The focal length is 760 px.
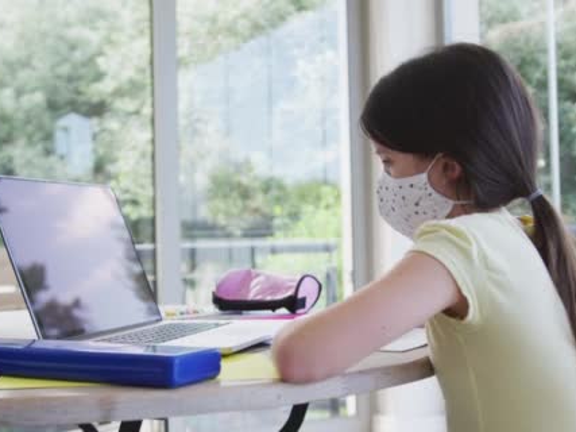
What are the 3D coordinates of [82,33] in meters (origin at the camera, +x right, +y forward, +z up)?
(-0.82, 3.03, 0.73)

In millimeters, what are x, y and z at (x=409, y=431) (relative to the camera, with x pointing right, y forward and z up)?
(478, 2999, -847)

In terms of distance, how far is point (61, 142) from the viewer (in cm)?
301

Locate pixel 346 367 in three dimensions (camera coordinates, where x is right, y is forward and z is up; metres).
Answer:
(0.06, 0.82, -0.16)

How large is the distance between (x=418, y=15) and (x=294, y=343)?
100.0 inches

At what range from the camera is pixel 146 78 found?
10.0 ft

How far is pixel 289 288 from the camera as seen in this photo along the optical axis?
1.54 m

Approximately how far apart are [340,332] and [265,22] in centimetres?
262

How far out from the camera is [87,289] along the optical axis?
1.16m

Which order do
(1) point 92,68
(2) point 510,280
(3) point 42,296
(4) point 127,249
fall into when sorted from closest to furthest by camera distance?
1. (2) point 510,280
2. (3) point 42,296
3. (4) point 127,249
4. (1) point 92,68

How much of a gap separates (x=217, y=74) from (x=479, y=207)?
2264mm

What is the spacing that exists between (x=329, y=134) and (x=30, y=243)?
2385 mm

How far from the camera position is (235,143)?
126 inches

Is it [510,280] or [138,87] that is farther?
[138,87]

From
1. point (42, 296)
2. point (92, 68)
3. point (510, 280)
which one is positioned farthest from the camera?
point (92, 68)

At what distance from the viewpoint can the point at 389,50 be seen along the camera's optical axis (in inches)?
122

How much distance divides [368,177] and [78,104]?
1245 mm

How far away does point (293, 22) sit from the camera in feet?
10.8

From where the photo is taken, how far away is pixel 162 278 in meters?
3.02

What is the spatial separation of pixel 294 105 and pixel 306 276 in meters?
1.87

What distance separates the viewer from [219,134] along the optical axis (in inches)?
124

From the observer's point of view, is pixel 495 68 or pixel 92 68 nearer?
pixel 495 68
